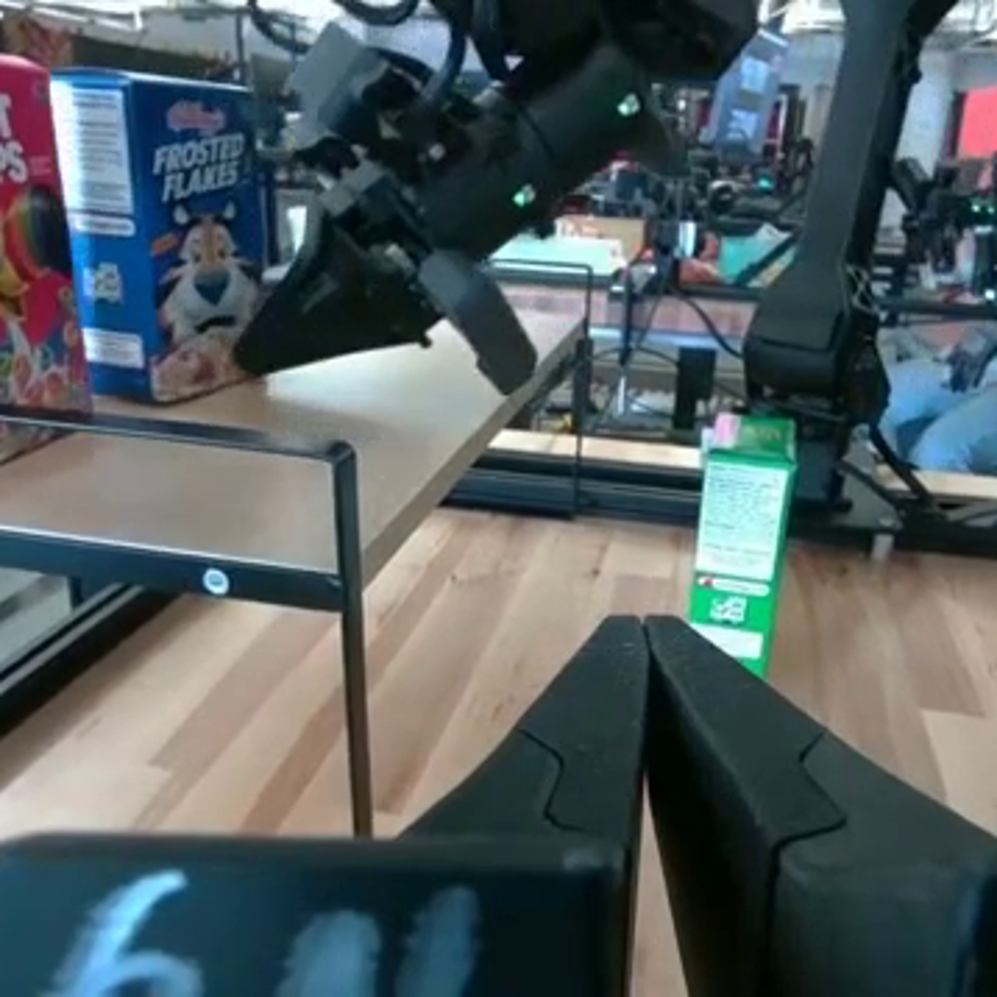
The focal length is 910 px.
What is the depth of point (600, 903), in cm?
3.5
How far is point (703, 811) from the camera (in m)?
0.076
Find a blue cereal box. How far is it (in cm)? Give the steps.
Pixel: (162, 190)
Edges: (150, 76), (180, 398)
Size in the image = sqrt((180 - 150)^2 + (398 - 76)^2) = 323 px
Actual size: about 12.0 cm
Depth = focal length * actual size / size in the image = 910 * 12.0 / 323 = 33.8 cm
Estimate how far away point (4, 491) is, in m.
0.270
